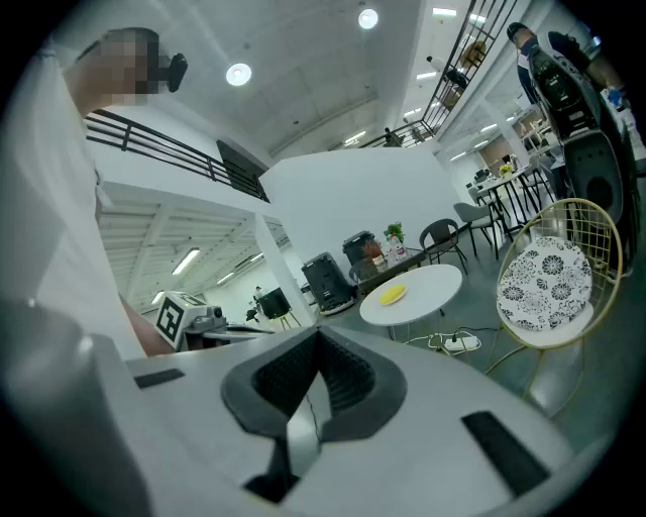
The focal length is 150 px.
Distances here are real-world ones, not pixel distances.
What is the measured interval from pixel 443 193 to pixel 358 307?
3057mm

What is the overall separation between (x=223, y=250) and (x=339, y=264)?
133.20 inches

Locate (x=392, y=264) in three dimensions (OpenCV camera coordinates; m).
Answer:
(0.633, 0.083, 1.297)

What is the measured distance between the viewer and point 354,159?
310.6 centimetres

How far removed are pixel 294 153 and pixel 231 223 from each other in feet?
17.09

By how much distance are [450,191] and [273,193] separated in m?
4.25

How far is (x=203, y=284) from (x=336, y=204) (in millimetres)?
6451

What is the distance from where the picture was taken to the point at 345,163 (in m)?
3.16

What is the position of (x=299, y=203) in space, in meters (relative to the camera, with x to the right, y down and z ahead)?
(-0.534, -1.221, 3.488)

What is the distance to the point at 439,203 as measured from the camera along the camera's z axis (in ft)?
8.97

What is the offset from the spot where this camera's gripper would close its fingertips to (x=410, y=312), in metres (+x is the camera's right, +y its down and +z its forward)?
(0.329, 0.157, 0.384)

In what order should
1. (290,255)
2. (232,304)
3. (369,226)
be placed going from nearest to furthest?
(369,226) → (290,255) → (232,304)

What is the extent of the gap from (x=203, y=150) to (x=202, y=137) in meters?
0.56

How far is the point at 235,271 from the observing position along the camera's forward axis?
19.887 feet

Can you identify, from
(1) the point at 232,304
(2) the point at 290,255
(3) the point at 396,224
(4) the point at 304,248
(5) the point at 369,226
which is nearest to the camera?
(3) the point at 396,224

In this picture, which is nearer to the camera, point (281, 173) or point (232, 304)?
point (281, 173)

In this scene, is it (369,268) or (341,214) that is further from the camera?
(341,214)

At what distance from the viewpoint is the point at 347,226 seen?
10.641ft

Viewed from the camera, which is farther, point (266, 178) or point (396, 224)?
point (266, 178)

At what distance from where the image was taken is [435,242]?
6.241 feet

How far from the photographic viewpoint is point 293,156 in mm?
6398

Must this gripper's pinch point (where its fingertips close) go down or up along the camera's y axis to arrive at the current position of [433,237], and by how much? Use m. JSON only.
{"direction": "up", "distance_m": 0.300}

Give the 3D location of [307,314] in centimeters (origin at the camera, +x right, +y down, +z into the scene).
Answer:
(-26.8, 110.7, 270.4)

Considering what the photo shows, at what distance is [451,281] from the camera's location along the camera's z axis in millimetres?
503

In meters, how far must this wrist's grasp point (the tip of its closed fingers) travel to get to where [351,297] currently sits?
2.79

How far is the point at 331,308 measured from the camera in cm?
272.0

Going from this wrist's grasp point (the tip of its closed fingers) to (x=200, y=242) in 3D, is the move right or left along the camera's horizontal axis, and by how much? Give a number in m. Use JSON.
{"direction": "left", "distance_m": 2.824}
